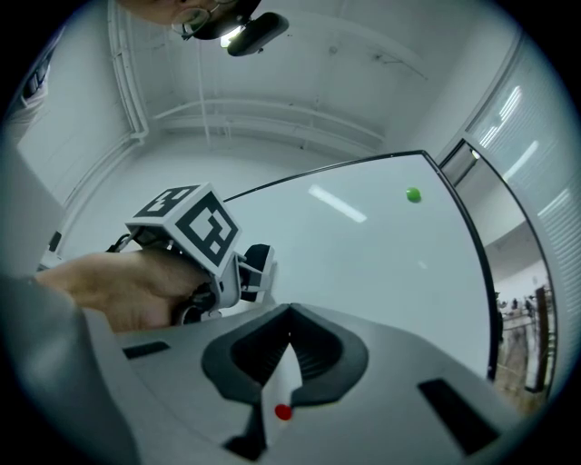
distant one of the point at (310, 192), the whiteboard at (382, 254) - the point at (310, 192)
the point at (343, 150) z distance from camera - 69.2 inches
